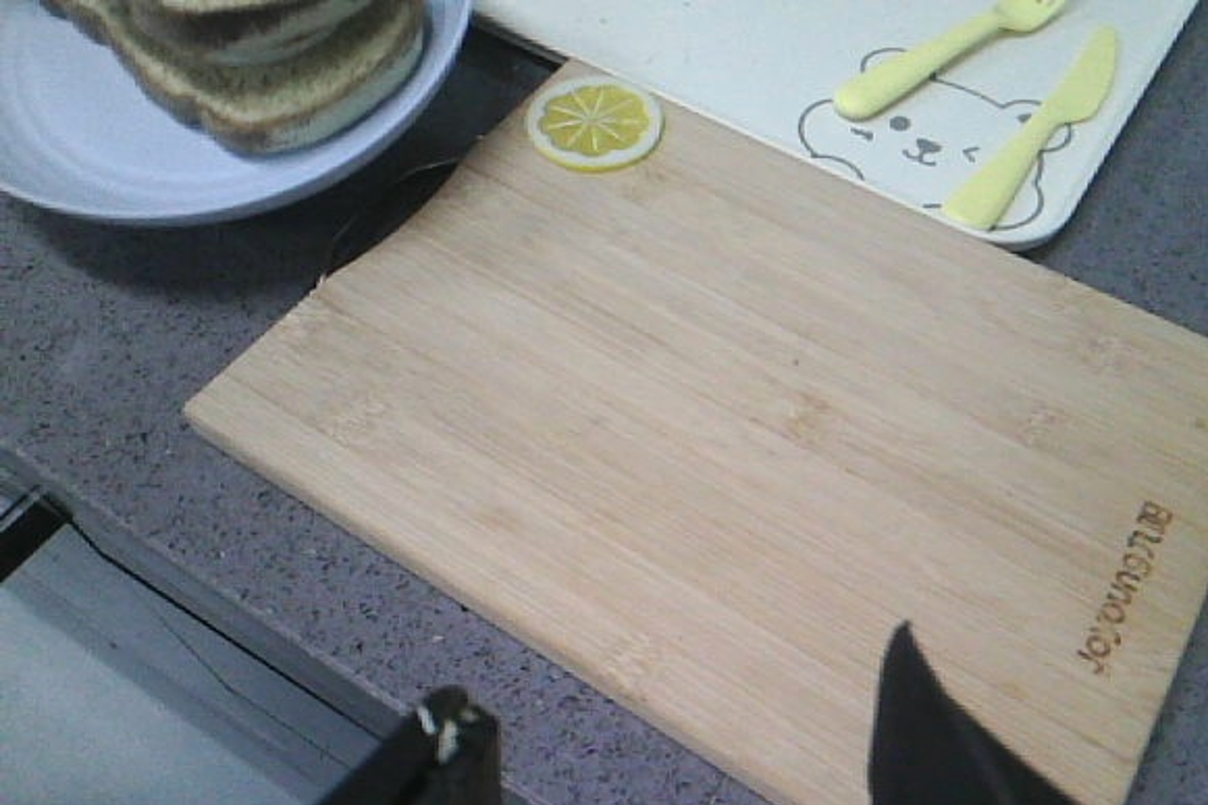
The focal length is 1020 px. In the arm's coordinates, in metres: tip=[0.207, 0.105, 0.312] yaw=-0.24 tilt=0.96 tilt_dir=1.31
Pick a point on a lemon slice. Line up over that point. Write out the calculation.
Lemon slice: at (597, 123)
Where the gripper would land: below the image
Error right in the image ≈ -0.025 m
Error up in the image ≈ 0.336 m
Image right, in the arm's axes = (cos(yaw), sin(yaw)) = (cos(-0.24), sin(-0.24)) = (0.971, -0.238)
Image up, in the arm's axes = (-sin(yaw), cos(yaw)) = (0.238, 0.971)
Move = error right × image right + error up × image up = -0.025 × (0.971, -0.238) + 0.336 × (0.238, 0.971) = (0.056, 0.332) m
Goal = tip + move = (0.207, 0.105) + (0.056, 0.332) = (0.263, 0.437) m
Distance to move = √(0.056² + 0.332²) = 0.337 m
Lined up already (within 0.02 m)? 0.337 ≥ 0.02, so no
